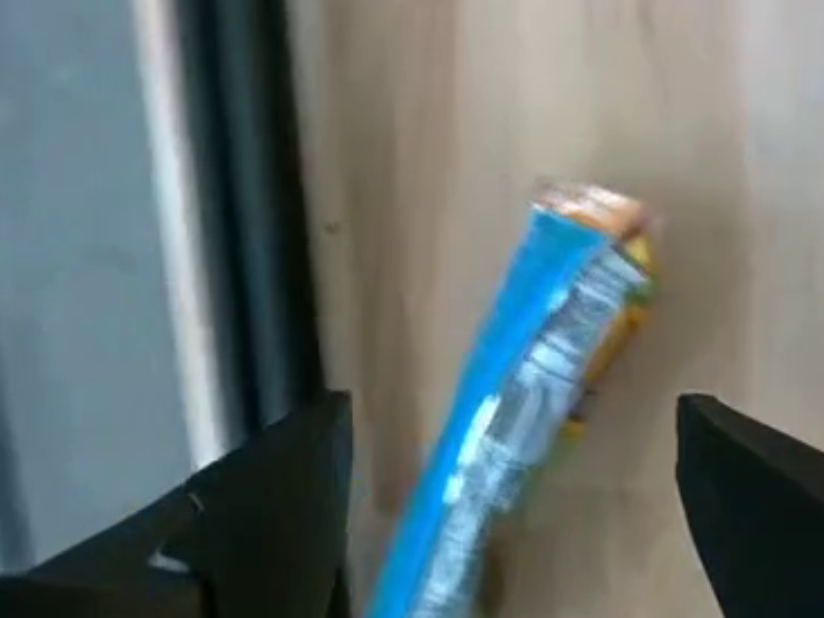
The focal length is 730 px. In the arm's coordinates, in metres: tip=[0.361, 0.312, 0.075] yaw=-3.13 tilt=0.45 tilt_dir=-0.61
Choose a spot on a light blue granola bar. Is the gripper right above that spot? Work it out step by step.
Light blue granola bar: at (522, 392)
Going straight down, the gripper lands at: (561, 384)
Gap right in the picture ≈ -0.008 m
Gap up in the picture ≈ -0.002 m
Picture right, in the arm's axes = (cos(yaw), sin(yaw)) = (cos(-3.13), sin(-3.13)) = (-1.000, -0.012)
Picture up, in the arm's axes = (-sin(yaw), cos(yaw)) = (0.012, -1.000)
Move = gap right × picture right + gap up × picture up = -0.008 × (-1.000, -0.012) + (-0.002) × (0.012, -1.000) = (0.008, 0.002) m
New position = tip + move = (0.361, 0.312) + (0.008, 0.002) = (0.369, 0.314) m
Length of the move = √(0.008² + 0.002²) = 0.008 m
Lined up (within 0.02 m)? 0.008 < 0.02, so yes
